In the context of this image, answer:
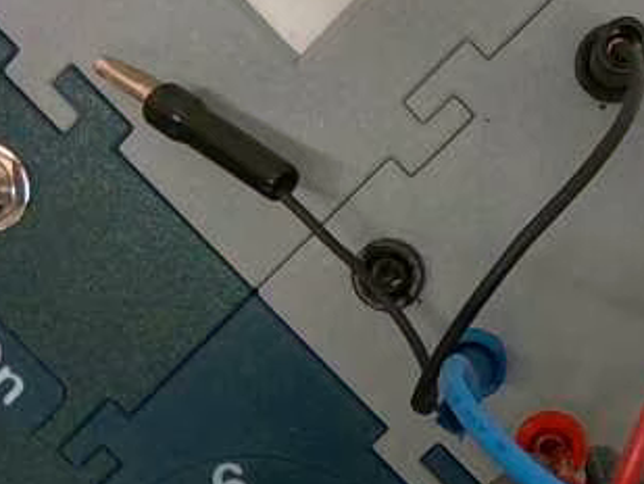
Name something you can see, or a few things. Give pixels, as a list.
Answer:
- red socket (555, 437)

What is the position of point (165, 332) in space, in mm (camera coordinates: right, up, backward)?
(-29, -18, -183)

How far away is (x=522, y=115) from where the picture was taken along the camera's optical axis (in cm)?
16.2

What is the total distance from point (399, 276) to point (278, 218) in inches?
1.01

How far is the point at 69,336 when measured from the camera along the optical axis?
18.8 centimetres

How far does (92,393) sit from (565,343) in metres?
0.094

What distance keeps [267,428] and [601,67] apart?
94 millimetres

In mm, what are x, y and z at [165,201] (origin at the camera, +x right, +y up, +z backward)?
(-28, 7, -180)

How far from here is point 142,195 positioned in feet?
0.595

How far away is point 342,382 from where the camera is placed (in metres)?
0.175

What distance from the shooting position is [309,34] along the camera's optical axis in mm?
171

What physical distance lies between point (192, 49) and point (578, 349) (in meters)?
0.091

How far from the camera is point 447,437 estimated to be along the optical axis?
6.75 inches

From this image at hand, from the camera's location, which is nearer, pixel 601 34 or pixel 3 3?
pixel 601 34

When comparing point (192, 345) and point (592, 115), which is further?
point (192, 345)

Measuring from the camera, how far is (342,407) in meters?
0.176

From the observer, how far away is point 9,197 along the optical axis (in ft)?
0.610
